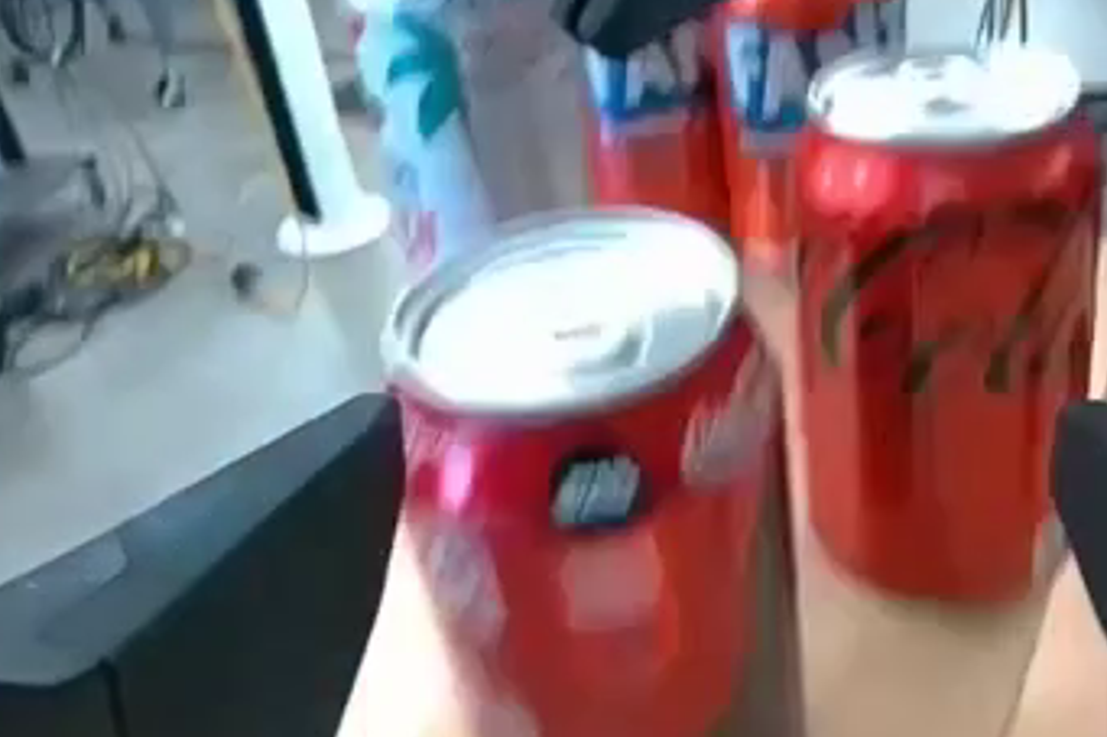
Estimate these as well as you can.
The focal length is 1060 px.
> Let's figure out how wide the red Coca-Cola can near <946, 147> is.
59 mm
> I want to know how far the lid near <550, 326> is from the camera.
159 mm
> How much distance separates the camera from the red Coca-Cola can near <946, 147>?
197 mm
